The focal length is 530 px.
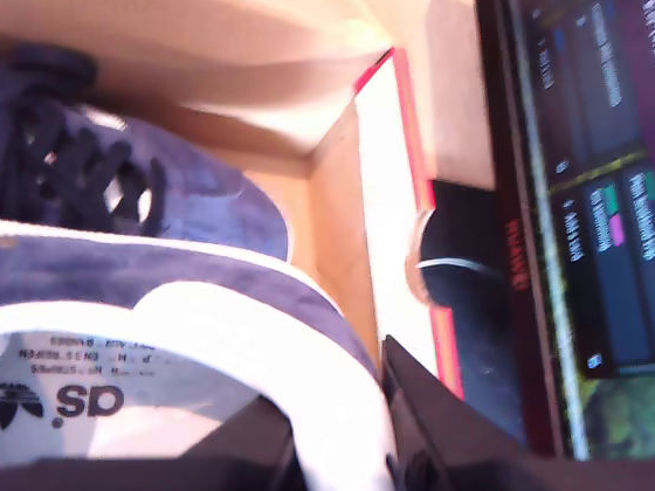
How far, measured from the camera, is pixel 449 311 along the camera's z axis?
8.23 inches

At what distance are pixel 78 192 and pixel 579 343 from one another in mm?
202

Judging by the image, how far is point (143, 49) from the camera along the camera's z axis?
9.21 inches

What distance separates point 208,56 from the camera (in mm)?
242

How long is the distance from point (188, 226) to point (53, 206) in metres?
0.05

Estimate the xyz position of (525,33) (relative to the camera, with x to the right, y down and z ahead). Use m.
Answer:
(0.100, -0.107, 0.264)

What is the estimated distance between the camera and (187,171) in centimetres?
24.6

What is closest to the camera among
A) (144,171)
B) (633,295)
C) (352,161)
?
(633,295)

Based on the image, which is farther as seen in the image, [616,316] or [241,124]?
[241,124]

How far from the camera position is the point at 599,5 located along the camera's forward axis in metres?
0.23

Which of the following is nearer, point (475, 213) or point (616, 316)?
point (616, 316)

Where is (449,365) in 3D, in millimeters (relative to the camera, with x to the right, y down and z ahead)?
(46, 45, 200)

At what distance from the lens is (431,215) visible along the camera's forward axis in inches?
9.02

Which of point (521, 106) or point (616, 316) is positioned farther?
point (521, 106)

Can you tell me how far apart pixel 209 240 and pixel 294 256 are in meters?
0.09

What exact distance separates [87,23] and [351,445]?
0.662ft

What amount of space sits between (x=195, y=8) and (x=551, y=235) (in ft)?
0.58

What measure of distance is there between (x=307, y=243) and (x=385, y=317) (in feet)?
0.33

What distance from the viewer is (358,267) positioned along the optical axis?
268 millimetres

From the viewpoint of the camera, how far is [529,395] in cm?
22.6

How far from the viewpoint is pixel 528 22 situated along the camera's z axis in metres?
0.26

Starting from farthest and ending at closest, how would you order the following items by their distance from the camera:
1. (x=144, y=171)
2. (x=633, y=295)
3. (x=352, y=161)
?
(x=352, y=161), (x=144, y=171), (x=633, y=295)

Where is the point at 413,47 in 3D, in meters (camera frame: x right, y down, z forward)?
(0.042, -0.097, 0.257)
